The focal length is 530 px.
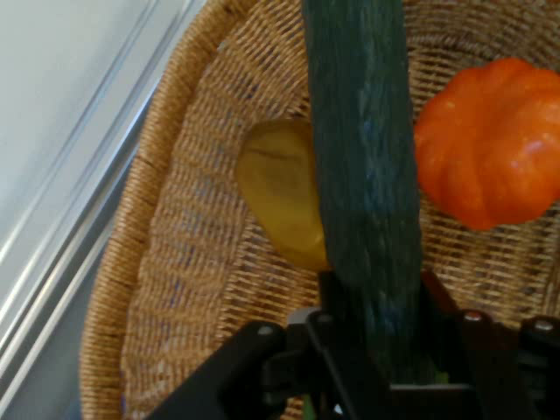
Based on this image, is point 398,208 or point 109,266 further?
point 109,266

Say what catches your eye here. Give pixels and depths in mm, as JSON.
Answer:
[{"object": "tomato", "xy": [490, 141], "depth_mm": 243}, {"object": "potato", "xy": [283, 197], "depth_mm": 278}, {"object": "cucumber", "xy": [364, 174], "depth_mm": 153}]

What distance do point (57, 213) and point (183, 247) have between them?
0.13m

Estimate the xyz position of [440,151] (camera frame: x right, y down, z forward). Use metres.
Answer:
(0.078, -0.028, 0.259)

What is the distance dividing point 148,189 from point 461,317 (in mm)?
230

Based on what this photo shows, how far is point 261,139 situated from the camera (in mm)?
295

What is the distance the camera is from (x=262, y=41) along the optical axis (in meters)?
0.34

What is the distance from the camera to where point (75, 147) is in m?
0.41

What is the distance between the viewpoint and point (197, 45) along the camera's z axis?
32.7cm

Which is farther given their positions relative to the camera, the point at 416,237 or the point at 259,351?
the point at 416,237

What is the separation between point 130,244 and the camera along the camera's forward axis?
1.051 ft

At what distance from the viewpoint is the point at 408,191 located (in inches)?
6.16

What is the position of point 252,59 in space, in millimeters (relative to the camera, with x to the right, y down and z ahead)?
(-18, -96, 339)

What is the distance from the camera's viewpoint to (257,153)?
293mm

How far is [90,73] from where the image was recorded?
41.1 cm

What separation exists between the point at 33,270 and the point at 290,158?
25.8 cm

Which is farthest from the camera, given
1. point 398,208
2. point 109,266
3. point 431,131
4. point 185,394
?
point 109,266

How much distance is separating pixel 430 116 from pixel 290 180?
0.257 feet
